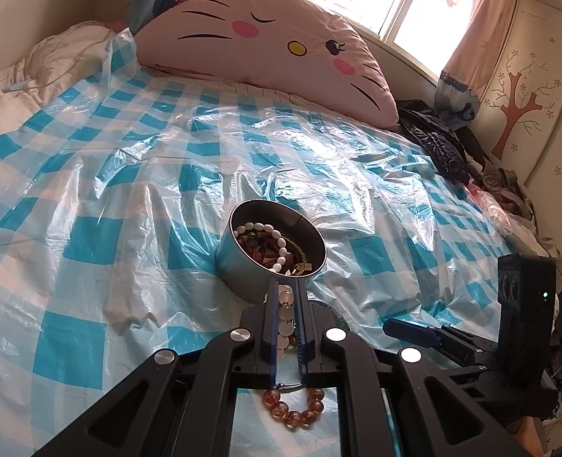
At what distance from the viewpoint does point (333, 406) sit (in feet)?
0.50

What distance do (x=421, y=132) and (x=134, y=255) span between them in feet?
3.70

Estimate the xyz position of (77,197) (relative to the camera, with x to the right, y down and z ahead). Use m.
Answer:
(-0.222, -0.033, 0.198)

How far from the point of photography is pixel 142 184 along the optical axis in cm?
24.5

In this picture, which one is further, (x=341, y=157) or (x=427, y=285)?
(x=341, y=157)

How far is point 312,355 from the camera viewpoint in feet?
0.24

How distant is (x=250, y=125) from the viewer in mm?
559

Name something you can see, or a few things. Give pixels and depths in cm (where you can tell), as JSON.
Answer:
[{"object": "amber bead bracelet", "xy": [296, 416]}, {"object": "round metal tin", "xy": [240, 272], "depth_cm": 20.2}, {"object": "tree decal", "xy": [523, 97]}, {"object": "pink cat-face pillow", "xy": [276, 45], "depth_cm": 67.6}, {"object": "pale bead bracelet", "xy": [286, 324]}]

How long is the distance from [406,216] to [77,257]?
0.51 metres

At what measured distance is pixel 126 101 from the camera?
0.42 m

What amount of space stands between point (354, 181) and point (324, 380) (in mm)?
414

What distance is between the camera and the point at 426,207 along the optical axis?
1.502 ft

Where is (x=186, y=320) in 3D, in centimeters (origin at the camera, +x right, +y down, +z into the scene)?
(-7.3, 7.2, 17.3)

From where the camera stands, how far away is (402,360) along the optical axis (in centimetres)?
6.4

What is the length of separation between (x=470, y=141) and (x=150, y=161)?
162.2cm

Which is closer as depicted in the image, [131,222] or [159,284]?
[159,284]

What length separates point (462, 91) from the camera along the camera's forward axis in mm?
951
